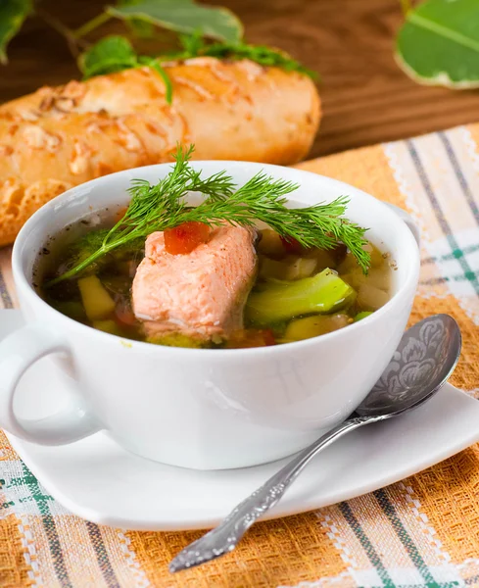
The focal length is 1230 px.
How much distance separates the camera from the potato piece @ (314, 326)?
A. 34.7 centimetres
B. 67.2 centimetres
A. 34.7 centimetres
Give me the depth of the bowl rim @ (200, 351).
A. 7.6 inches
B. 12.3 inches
B. 12.3 inches
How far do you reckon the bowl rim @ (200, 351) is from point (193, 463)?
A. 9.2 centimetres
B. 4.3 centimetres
B. 4.3 centimetres
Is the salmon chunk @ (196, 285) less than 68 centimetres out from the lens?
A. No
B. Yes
B. Yes
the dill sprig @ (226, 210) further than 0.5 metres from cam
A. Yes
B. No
B. No
